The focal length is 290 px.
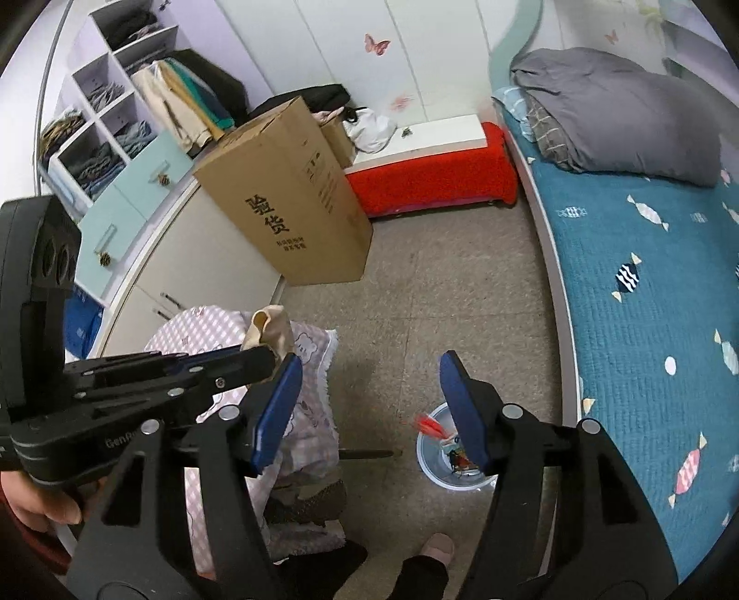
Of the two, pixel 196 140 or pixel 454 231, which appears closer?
pixel 196 140

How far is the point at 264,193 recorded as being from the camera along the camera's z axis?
101.1 cm

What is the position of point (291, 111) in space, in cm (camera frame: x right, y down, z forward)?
(-30.4, -65.5, 90.3)

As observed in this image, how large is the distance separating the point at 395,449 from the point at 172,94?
1.725 meters

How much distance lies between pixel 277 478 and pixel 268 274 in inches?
48.68

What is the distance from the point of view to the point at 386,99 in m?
1.269

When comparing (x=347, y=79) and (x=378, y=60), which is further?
(x=347, y=79)

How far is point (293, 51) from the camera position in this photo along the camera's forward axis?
105.7cm

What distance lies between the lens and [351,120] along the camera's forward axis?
1.231m

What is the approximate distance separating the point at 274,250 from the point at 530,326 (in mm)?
1173

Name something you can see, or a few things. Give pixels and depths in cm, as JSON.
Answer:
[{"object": "red wrapper", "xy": [427, 424], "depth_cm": 66.4}, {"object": "white bin", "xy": [432, 465], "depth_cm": 63.3}]

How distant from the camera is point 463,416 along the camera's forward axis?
0.282 ft

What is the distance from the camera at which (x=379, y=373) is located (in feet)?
3.523

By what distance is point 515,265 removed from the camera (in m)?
1.116

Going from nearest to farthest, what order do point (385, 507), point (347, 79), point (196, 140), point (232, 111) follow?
point (385, 507)
point (196, 140)
point (232, 111)
point (347, 79)

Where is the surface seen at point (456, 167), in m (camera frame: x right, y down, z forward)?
(0.377, -0.524, 1.162)

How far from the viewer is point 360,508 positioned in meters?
0.774

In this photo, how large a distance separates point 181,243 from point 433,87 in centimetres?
137.7
